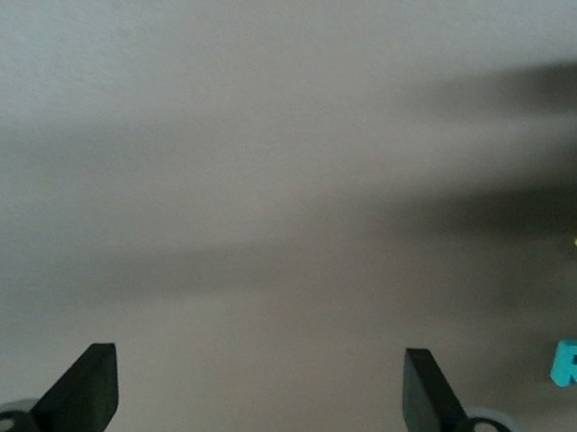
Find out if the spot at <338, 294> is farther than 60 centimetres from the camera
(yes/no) No.
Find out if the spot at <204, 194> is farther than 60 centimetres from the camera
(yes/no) No.
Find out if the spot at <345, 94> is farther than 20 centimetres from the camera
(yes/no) Yes.
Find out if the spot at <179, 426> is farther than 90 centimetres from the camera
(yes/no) No.
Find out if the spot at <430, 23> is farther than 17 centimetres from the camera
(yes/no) Yes.
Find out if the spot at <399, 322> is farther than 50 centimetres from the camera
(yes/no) No.
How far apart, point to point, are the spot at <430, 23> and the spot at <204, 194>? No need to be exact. 17 centimetres.
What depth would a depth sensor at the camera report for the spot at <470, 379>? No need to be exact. 36 centimetres.
